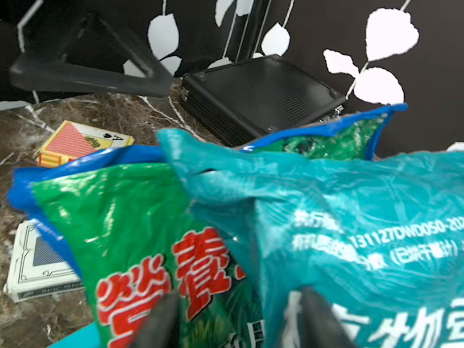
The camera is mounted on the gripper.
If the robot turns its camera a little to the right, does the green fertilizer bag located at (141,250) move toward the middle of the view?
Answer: No.
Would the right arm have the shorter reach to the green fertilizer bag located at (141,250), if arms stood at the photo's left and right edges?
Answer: No.
